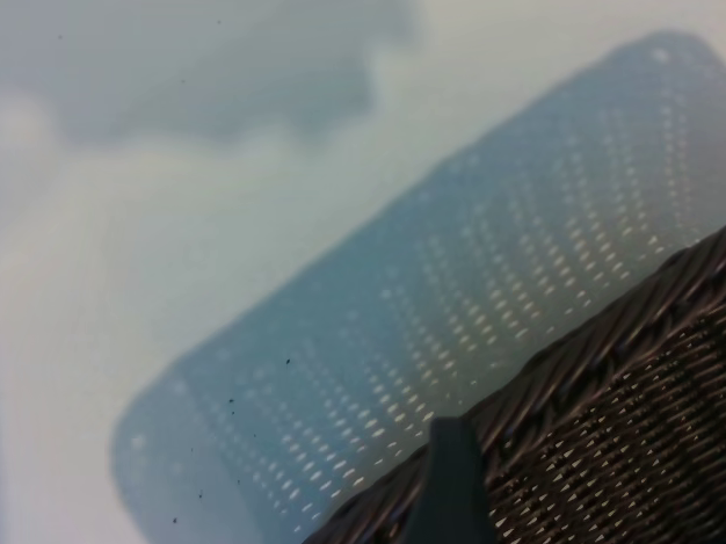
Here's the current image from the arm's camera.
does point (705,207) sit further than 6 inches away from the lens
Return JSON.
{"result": true}
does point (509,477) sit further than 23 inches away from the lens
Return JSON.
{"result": false}
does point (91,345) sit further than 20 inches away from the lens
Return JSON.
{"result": false}
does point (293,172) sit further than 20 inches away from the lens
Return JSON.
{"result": false}
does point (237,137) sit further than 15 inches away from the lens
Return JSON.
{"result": false}
